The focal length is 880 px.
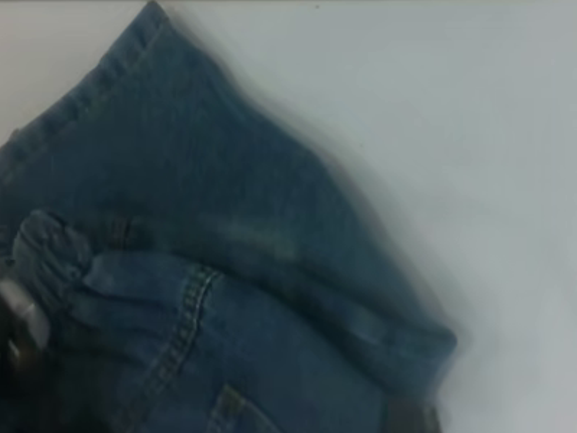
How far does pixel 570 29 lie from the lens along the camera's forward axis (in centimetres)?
39.9

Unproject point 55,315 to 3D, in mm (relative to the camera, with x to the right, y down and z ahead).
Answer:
(-122, 52, 469)

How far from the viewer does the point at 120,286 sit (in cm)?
46.3

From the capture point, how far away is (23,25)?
553 mm

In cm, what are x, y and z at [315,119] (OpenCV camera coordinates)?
(1.4, -5.0, 45.3)

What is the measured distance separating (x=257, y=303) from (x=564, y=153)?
162mm

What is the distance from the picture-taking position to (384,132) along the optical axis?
434mm

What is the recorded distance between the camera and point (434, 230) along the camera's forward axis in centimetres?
41.3

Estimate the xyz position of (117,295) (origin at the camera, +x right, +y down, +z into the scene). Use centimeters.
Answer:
(-8.9, 4.1, 46.3)

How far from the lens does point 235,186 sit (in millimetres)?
463

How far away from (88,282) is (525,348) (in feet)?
0.75

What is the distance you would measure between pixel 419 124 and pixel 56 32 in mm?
241

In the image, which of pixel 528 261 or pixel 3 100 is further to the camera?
pixel 3 100

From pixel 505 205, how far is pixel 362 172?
2.92 inches

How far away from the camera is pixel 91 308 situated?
46.6cm

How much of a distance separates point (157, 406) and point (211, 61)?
0.19m

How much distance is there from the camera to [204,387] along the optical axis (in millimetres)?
432

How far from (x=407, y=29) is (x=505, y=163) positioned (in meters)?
0.09

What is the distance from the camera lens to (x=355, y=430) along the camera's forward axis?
0.40 meters
